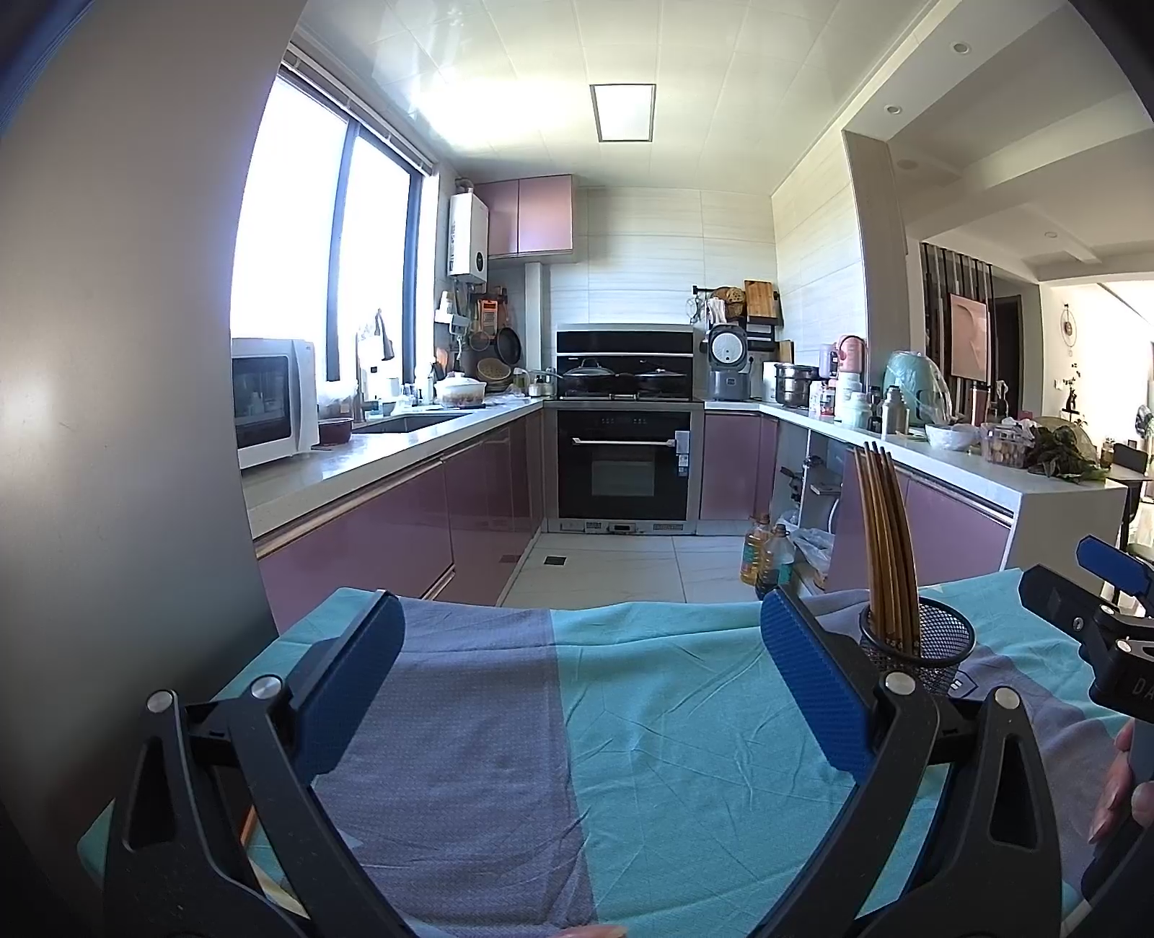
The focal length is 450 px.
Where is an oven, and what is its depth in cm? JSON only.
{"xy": [623, 470], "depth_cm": 256.7}
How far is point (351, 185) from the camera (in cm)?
151.7
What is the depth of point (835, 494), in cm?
157.8
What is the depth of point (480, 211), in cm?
242.6
